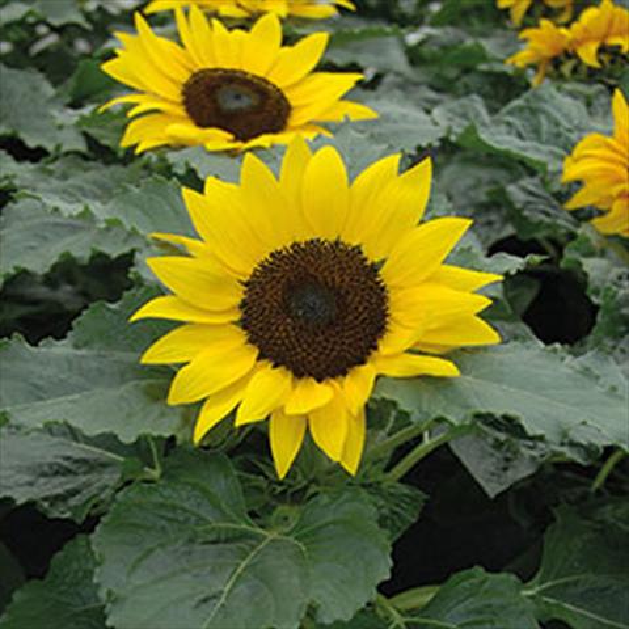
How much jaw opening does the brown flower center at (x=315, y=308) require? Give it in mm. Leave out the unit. 57
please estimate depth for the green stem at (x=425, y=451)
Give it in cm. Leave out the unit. 94.7
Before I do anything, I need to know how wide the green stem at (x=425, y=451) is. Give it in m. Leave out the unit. 0.006
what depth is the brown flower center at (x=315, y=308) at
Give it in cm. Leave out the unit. 85.5
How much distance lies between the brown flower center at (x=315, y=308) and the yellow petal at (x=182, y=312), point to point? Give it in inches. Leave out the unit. 2.1
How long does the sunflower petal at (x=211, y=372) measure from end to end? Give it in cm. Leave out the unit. 3.8
